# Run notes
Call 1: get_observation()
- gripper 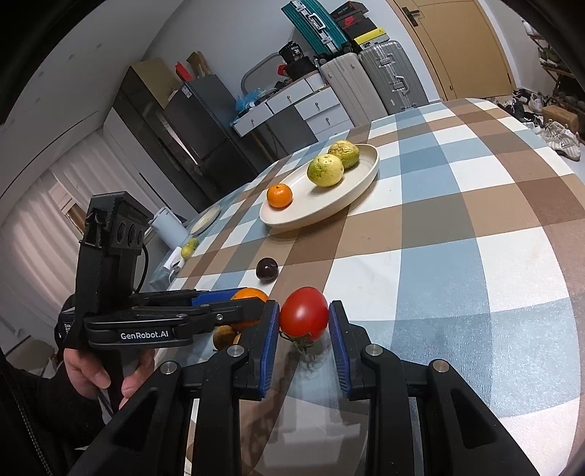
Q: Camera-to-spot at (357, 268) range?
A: Roughly 0.190 metres.
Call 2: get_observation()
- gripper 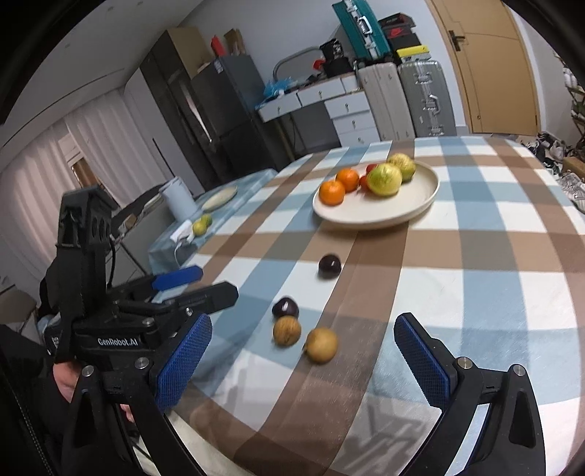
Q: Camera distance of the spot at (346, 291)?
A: Roughly 0.224 metres.
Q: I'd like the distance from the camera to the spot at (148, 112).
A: Roughly 2.164 metres.
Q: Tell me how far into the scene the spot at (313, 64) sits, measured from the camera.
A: Roughly 1.529 metres.
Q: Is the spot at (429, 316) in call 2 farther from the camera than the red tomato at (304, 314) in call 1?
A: Yep.
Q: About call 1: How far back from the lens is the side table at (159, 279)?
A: Roughly 0.930 metres.
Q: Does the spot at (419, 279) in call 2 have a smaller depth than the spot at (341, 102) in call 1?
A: Yep.
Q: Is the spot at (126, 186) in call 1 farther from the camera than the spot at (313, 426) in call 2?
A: Yep.
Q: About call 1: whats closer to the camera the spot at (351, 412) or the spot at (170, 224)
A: The spot at (351, 412).
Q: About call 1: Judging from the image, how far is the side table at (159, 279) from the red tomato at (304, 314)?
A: Roughly 1.080 metres.
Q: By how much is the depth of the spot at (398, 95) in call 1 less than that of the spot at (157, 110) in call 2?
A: 0.864 metres.
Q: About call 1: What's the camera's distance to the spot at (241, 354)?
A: Roughly 0.073 metres.
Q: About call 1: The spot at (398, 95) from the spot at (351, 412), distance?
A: Roughly 1.825 metres.
